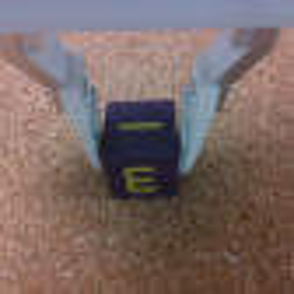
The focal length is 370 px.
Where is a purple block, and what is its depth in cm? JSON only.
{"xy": [138, 152], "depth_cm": 16.8}
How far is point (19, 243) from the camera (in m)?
0.182
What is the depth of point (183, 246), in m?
0.177
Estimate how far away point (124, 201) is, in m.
0.193
